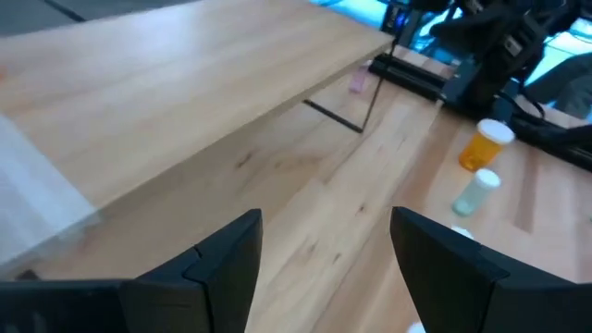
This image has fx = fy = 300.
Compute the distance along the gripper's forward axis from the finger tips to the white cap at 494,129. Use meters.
0.305 m
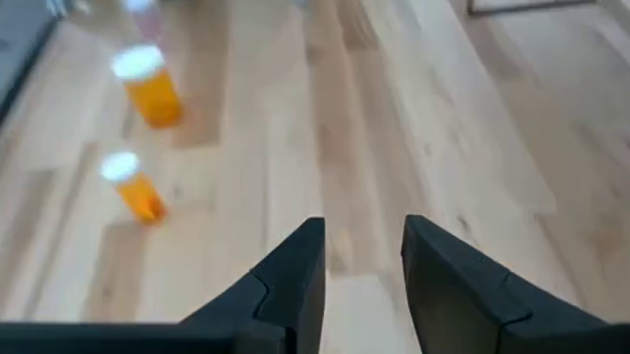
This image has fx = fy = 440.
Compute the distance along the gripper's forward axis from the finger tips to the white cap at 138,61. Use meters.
0.295 m
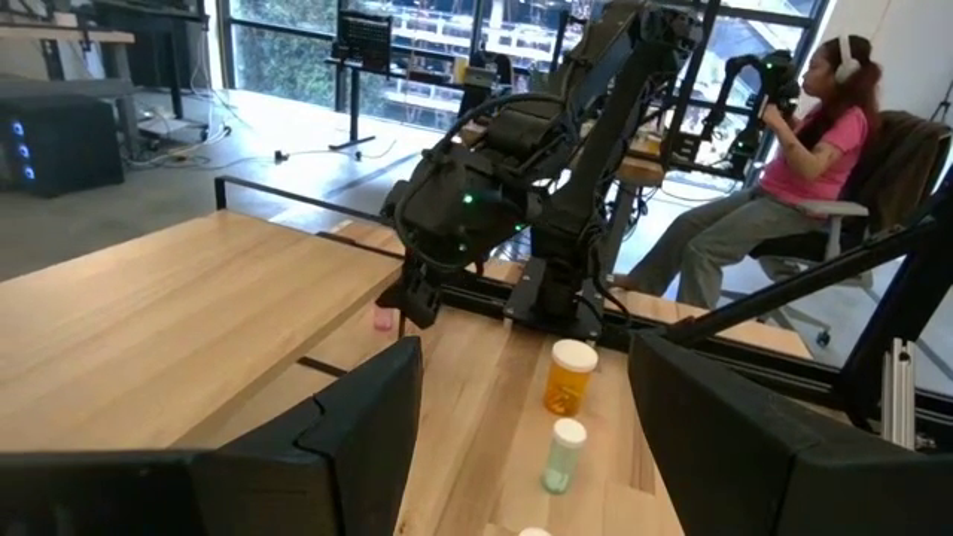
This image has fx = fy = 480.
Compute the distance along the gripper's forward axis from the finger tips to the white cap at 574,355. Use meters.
0.325 m
